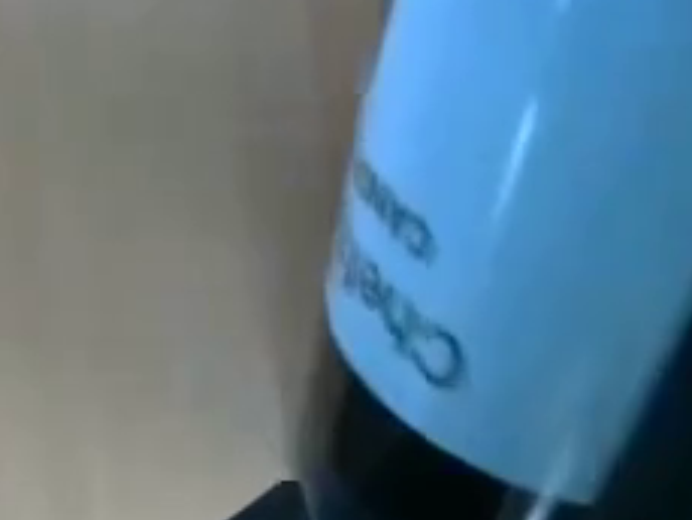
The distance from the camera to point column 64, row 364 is 9.6 cm.
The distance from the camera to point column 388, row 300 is 6.5 cm.
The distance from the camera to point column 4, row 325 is 9.4 cm.
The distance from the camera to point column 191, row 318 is 9.1 cm.
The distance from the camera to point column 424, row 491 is 6.9 cm.
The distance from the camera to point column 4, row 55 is 7.8 cm.
